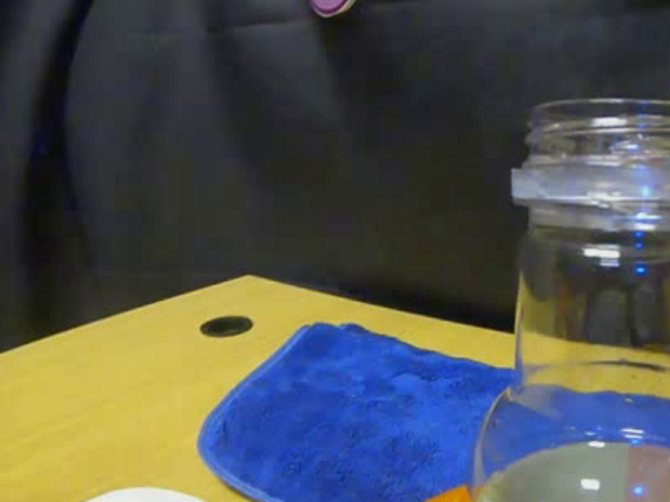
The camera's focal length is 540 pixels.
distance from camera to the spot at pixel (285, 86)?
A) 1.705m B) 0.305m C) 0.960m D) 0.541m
D
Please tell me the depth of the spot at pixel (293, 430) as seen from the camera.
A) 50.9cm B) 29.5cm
B
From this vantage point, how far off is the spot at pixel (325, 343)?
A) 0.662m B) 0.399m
B
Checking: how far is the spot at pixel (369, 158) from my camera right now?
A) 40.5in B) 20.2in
B
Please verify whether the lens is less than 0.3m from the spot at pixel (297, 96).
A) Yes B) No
B
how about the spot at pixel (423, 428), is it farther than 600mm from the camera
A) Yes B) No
B
